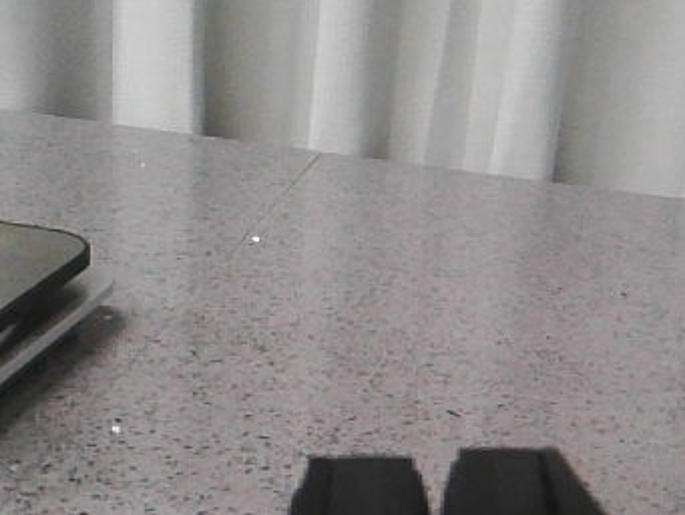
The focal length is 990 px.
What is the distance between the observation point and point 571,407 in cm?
38.1

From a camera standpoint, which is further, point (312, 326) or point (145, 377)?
point (312, 326)

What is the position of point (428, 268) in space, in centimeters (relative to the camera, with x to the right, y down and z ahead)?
(4.5, 0.6, 51.2)

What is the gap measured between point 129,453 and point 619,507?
6.30 inches

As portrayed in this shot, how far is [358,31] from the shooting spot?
71.5 cm

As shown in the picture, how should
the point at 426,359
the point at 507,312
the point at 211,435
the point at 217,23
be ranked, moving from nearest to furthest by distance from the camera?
1. the point at 211,435
2. the point at 426,359
3. the point at 507,312
4. the point at 217,23

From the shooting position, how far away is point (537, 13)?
0.694 m

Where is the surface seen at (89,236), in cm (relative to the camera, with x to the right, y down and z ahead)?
(-12.8, -1.1, 51.4)

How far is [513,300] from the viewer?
0.480 m

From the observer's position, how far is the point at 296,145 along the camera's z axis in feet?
2.531

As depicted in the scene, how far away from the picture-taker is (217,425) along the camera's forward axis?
348 millimetres

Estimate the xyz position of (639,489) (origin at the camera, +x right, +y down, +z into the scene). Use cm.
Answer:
(10.0, 7.8, 32.8)

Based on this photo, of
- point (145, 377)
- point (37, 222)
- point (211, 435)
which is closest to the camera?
point (211, 435)

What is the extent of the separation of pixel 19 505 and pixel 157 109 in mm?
484

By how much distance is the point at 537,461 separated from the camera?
104mm

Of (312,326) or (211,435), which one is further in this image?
(312,326)

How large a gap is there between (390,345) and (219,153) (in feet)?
1.019

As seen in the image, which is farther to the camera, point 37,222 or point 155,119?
point 155,119

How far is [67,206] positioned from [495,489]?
48.9cm

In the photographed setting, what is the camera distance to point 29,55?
0.751 m

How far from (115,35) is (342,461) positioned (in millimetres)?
684

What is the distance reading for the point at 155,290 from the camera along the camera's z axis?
0.454 metres

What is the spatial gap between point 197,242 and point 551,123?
307mm
